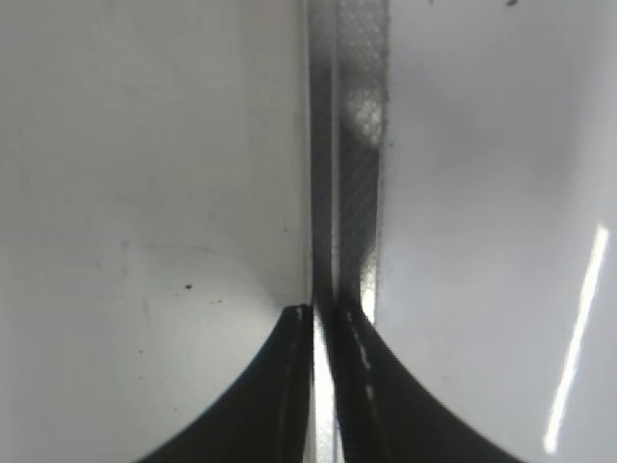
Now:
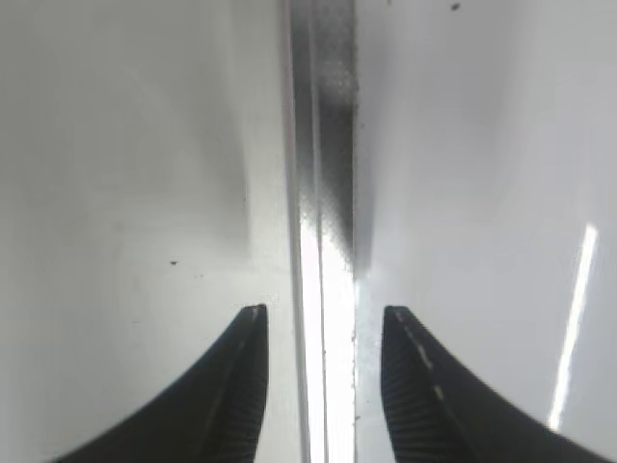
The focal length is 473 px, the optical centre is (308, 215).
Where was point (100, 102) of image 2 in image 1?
[81, 90]
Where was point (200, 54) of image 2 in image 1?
[209, 29]
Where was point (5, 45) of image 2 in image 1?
out of view
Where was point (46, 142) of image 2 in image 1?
[13, 140]
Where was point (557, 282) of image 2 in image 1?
out of view
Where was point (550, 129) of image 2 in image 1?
out of view
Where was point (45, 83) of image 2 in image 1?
[11, 64]
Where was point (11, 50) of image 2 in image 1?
out of view
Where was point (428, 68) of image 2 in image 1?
[501, 52]
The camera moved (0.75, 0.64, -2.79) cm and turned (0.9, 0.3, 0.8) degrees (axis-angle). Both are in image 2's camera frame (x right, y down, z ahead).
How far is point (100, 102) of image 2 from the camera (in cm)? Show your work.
In image 1: (81, 90)
Lens distortion: small
Without the rotation = (81, 90) rotated by (-0.9, -0.3, -0.8) degrees = (77, 101)
Parallax in x = 77 - 100 = -23 px
Pixels from centre = 77 - 308 = -231 px
Depth = (focal length * move right - pixels from centre * move ahead) / parallax = (473 * 0.75 - (-231) * (-2.79)) / (-23) = (354.75 - 644.49) / (-23) = -289.74 / (-23) = 12.6 cm
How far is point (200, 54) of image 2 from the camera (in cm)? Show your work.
In image 1: (209, 29)
Lens distortion: small
Without the rotation = (209, 29) rotated by (-0.9, -0.3, -0.8) degrees = (204, 39)
Parallax in y = 39 - 54 = -15 px
Pixels from centre = 39 - 215 = -176 px
Depth = (focal length * move down - pixels from centre * move ahead) / parallax = (473 * 0.64 - (-176) * (-2.79)) / (-15) = (302.72 - 491.04) / (-15) = -188.32 / (-15) = 12.6 cm
